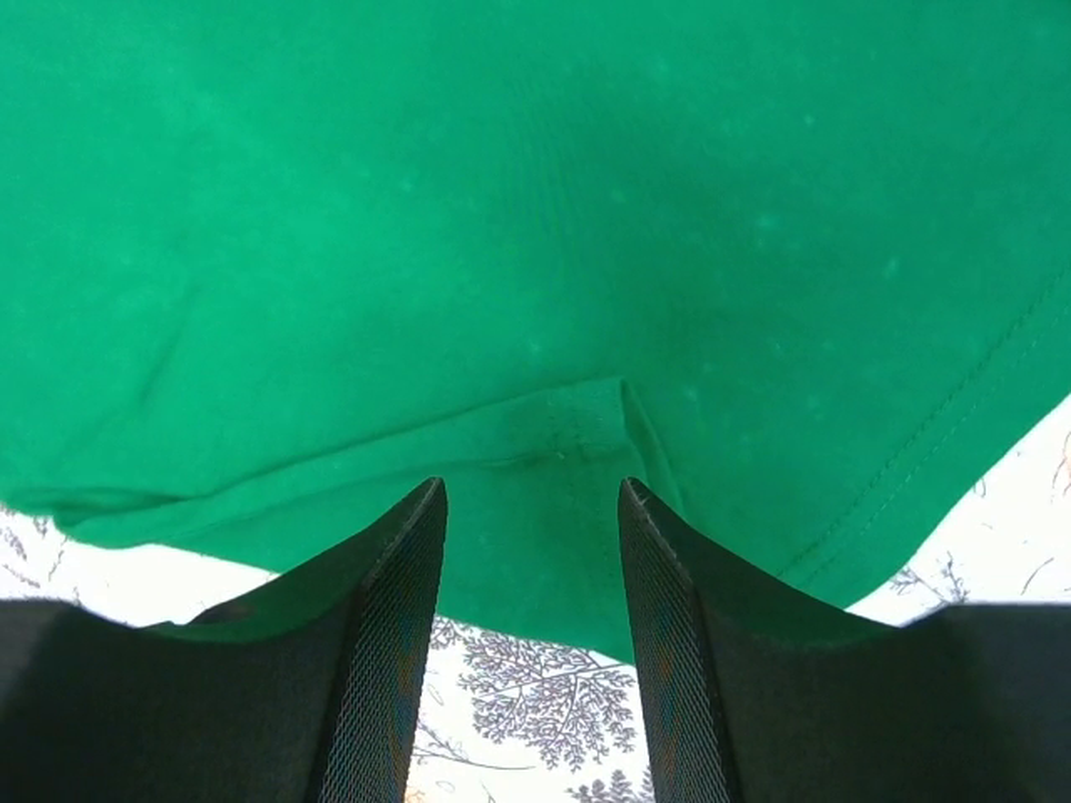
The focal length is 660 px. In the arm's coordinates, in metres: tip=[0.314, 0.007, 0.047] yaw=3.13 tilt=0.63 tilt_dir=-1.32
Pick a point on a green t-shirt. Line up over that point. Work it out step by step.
Green t-shirt: at (730, 251)
Spot straight below the gripper: (554, 446)
Gap right in the picture ≈ 0.042 m
Gap up in the picture ≈ 0.053 m
Picture right, in the arm's axes = (cos(yaw), sin(yaw)) = (cos(3.13), sin(3.13)) = (-1.000, 0.012)
Picture up, in the arm's axes = (-sin(yaw), cos(yaw)) = (-0.012, -1.000)
Move = gap right × picture right + gap up × picture up = 0.042 × (-1.000, 0.012) + 0.053 × (-0.012, -1.000) = (-0.043, -0.052) m
Target = tip + move = (0.314, 0.007) + (-0.043, -0.052) = (0.271, -0.045) m
Length of the move = √((-0.043)² + (-0.052)²) = 0.067 m
Already lined up (within 0.02 m)? 0.067 ≥ 0.02, so no
